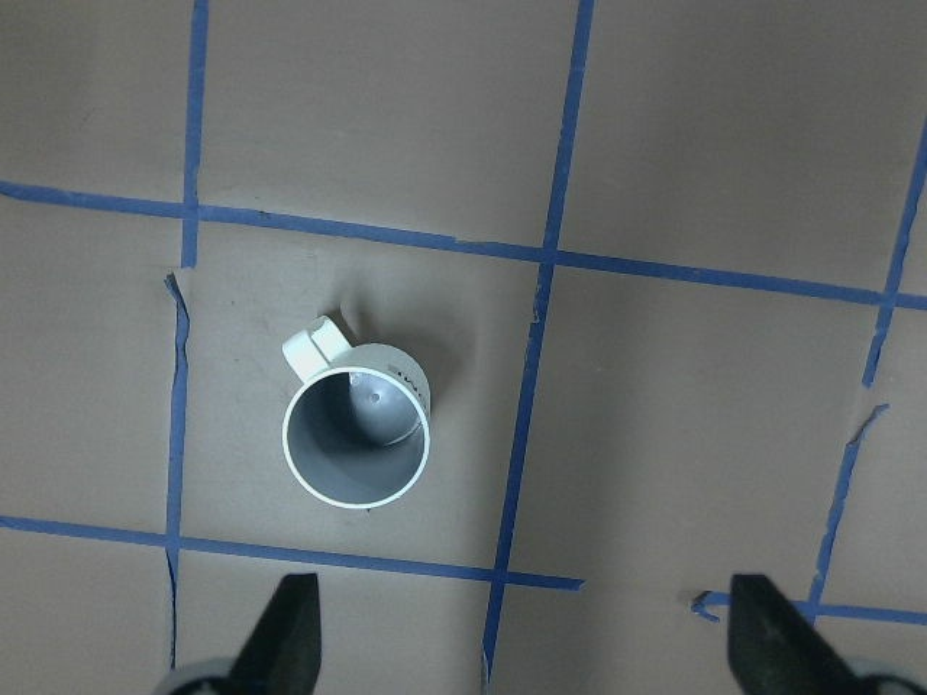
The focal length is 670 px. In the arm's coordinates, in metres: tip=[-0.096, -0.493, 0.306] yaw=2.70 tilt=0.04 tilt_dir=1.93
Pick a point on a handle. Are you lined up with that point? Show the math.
Handle: pixel (315, 345)
Going straight down, the gripper lands at: (474, 368)
Offset right in the image ≈ -0.102 m
Offset up in the image ≈ 0.025 m
Image right, in the arm's axes = (cos(yaw), sin(yaw)) = (cos(2.70), sin(2.70)) = (-0.904, 0.427)
Image up, in the arm's axes = (-sin(yaw), cos(yaw)) = (-0.427, -0.904)
Move = offset right · image right + offset up · image up = -0.102 · (-0.904, 0.427) + 0.025 · (-0.427, -0.904) = (0.082, -0.066) m
Goal = tip + move = (-0.096, -0.493) + (0.082, -0.066) = (-0.014, -0.559) m
Length of the move = √(0.082² + (-0.066)²) = 0.105 m
Lined up (within 0.02 m)? 0.105 ≥ 0.02, so no
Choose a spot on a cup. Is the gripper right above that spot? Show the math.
Cup: pixel (358, 442)
Going straight down, the gripper lands at: (474, 368)
Offset right in the image ≈ -0.083 m
Offset up in the image ≈ -0.050 m
Image right, in the arm's axes = (cos(yaw), sin(yaw)) = (cos(2.70), sin(2.70)) = (-0.904, 0.427)
Image up, in the arm's axes = (-sin(yaw), cos(yaw)) = (-0.427, -0.904)
Move = offset right · image right + offset up · image up = -0.083 · (-0.904, 0.427) + (-0.050) · (-0.427, -0.904) = (0.096, 0.010) m
Goal = tip + move = (-0.096, -0.493) + (0.096, 0.010) = (0.000, -0.483) m
Length of the move = √(0.096² + 0.010²) = 0.097 m
Lined up (within 0.02 m)? 0.097 ≥ 0.02, so no
